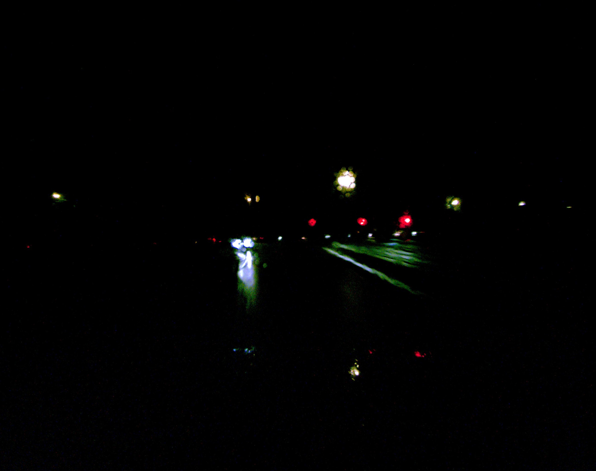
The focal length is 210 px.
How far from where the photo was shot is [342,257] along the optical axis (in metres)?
12.6

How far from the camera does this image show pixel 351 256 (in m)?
11.8

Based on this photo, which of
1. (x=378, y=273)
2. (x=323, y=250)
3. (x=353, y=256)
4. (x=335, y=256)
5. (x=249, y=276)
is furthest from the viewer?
(x=323, y=250)

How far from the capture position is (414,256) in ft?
18.0

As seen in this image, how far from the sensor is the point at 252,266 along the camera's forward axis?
11546mm

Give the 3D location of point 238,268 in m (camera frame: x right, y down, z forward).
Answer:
(-3.35, 1.66, 11.55)

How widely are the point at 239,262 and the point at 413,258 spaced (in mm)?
10252

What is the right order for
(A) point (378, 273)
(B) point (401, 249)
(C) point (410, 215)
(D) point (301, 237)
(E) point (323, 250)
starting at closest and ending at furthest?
(B) point (401, 249)
(A) point (378, 273)
(E) point (323, 250)
(C) point (410, 215)
(D) point (301, 237)

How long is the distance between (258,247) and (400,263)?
23.0 metres

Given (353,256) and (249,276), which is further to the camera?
(353,256)

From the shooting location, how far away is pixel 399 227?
38.5 meters

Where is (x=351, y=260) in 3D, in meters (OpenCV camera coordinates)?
(2.73, 1.17, 11.01)

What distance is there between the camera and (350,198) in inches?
668

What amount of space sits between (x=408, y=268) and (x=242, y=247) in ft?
69.1

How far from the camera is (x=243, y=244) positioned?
80.7ft

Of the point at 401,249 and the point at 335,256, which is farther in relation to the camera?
the point at 335,256

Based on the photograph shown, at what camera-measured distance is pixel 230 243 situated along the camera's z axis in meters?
25.2

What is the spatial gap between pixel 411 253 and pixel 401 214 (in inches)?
1447

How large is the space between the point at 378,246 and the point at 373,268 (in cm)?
100

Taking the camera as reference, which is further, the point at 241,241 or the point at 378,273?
the point at 241,241

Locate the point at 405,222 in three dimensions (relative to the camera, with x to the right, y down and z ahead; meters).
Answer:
(19.27, -2.74, 38.06)

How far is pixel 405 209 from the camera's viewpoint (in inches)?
1495

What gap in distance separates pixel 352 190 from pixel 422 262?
1250 centimetres
